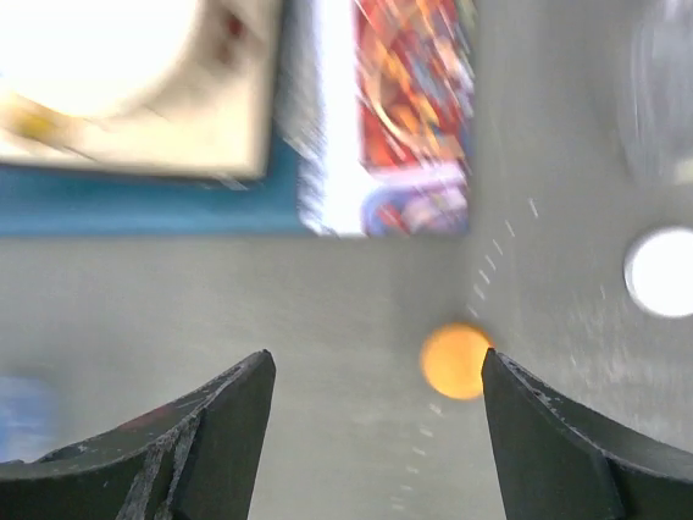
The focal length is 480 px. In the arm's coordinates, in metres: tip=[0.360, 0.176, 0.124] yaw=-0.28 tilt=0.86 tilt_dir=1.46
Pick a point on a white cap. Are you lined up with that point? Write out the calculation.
White cap: pixel (674, 269)
Going straight down, the gripper lands at: (422, 328)
Gap right in the image ≈ 0.124 m
Gap up in the image ≈ 0.033 m
Image right, in the arm's axes = (cos(yaw), sin(yaw)) = (cos(-0.28), sin(-0.28)) = (0.961, -0.276)
Image up, in the arm's axes = (-sin(yaw), cos(yaw)) = (0.276, 0.961)
Move = gap right × image right + gap up × image up = 0.124 × (0.961, -0.276) + 0.033 × (0.276, 0.961) = (0.128, -0.003) m
Goal = tip + move = (0.360, 0.176) + (0.128, -0.003) = (0.488, 0.173) m
Length of the move = √(0.128² + (-0.003)²) = 0.128 m
Lined up (within 0.02 m)? 0.128 ≥ 0.02, so no
